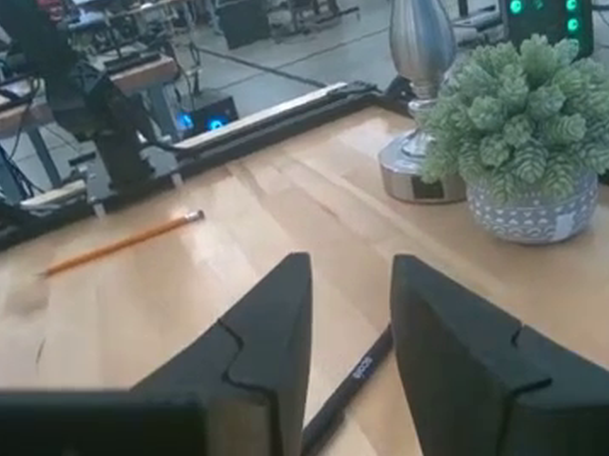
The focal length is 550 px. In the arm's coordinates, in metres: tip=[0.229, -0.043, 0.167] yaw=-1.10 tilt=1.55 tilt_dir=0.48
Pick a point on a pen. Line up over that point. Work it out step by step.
Pen: at (347, 385)
Going straight down, the gripper lands: below the image
Offset right in the image ≈ -0.034 m
Offset up in the image ≈ 0.173 m
Image right, in the arm's axes = (cos(yaw), sin(yaw)) = (cos(-1.10), sin(-1.10)) = (0.454, -0.891)
Image up, in the arm's axes = (-sin(yaw), cos(yaw)) = (0.891, 0.454)
Move = offset right × image right + offset up × image up = -0.034 × (0.454, -0.891) + 0.173 × (0.891, 0.454) = (0.139, 0.109) m
New position = tip + move = (0.229, -0.043) + (0.139, 0.109) = (0.368, 0.066) m
Length of the move = √(0.139² + 0.109²) = 0.177 m
Lined up already (within 0.02 m)? 0.177 ≥ 0.02, so no
